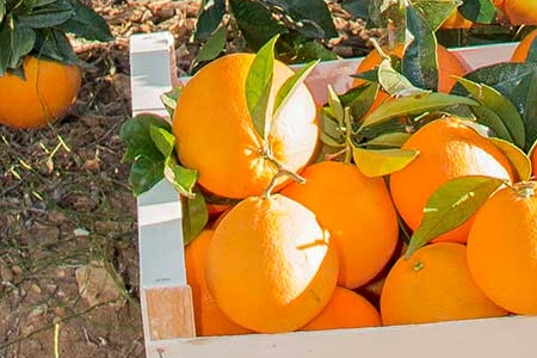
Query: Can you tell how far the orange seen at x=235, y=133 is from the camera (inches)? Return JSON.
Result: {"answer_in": 48.6}
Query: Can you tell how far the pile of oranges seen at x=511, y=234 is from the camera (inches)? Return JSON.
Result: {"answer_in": 46.3}
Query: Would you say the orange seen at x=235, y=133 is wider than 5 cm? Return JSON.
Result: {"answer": true}
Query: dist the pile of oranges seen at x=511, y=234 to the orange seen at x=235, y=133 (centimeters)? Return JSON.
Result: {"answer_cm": 19.5}
